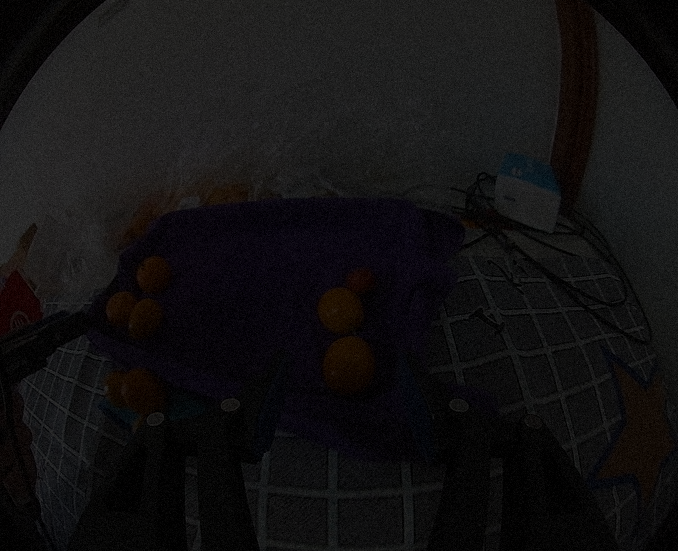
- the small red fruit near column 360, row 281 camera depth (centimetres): 20
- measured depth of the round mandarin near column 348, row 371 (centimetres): 14
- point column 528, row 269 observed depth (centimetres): 22
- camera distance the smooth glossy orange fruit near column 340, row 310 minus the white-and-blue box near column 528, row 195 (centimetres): -7
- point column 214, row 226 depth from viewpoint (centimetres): 29
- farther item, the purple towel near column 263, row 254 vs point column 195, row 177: point column 195, row 177
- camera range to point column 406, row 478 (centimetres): 12
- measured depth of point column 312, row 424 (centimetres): 13
